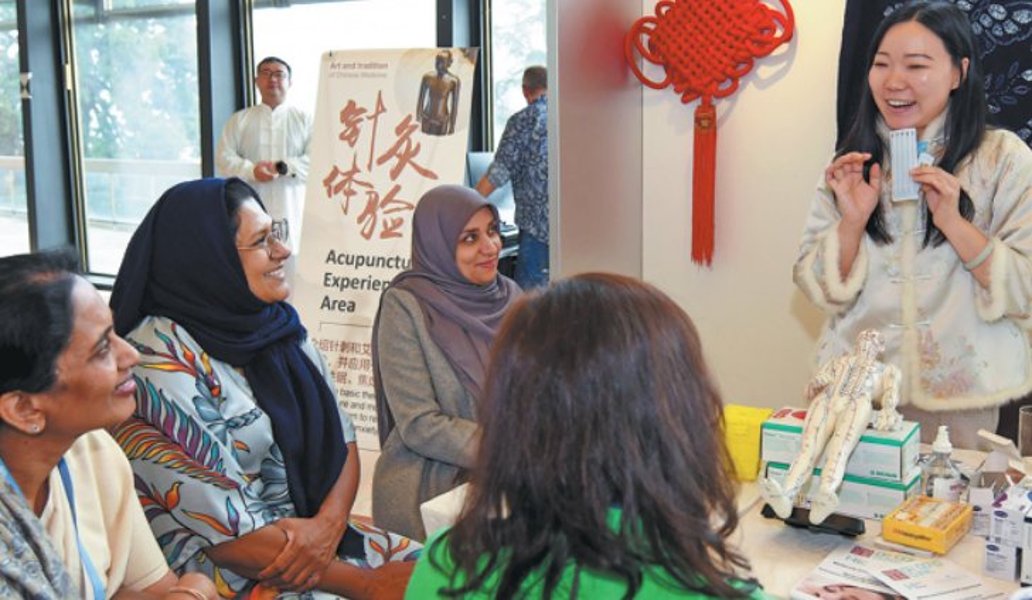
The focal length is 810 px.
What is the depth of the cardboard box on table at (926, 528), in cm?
120.7
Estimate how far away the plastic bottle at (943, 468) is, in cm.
133.2
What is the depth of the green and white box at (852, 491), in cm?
131.0
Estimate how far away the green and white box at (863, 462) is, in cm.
132.4
